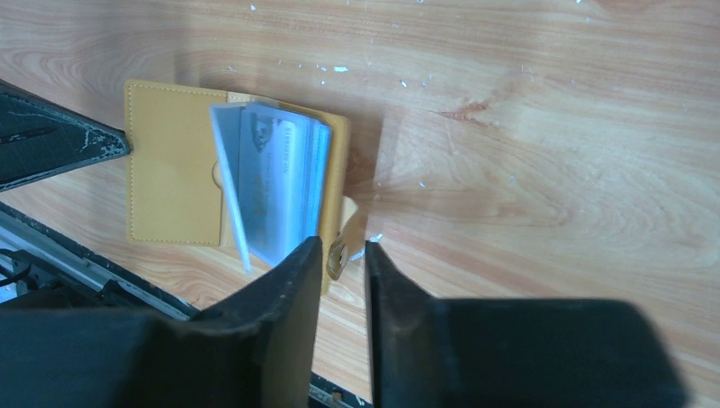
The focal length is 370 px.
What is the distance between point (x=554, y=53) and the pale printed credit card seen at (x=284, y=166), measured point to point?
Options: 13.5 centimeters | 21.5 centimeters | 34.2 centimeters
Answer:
13.5 centimeters
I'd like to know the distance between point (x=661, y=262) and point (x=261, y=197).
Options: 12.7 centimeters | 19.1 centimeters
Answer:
19.1 centimeters
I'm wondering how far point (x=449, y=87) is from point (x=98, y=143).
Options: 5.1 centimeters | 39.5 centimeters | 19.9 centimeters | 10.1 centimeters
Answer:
19.9 centimeters
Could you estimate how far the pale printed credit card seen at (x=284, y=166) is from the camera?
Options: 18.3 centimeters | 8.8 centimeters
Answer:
18.3 centimeters
